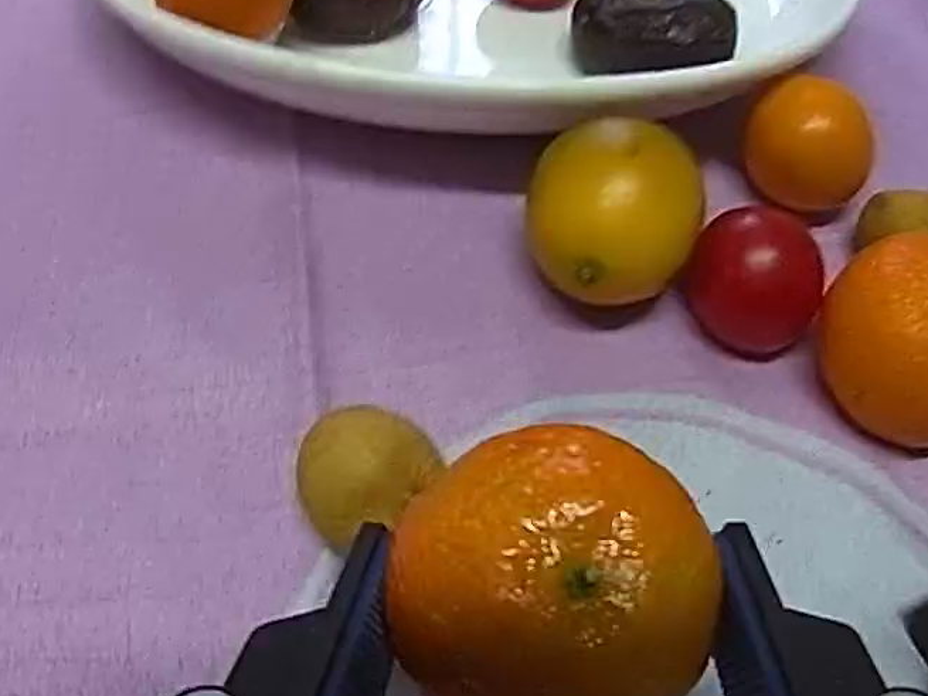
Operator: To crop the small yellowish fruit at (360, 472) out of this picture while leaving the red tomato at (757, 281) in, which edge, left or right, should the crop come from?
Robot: Left.
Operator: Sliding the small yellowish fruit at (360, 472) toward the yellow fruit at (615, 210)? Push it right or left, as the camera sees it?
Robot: Right.
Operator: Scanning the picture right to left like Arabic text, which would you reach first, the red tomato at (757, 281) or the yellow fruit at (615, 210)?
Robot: The red tomato.
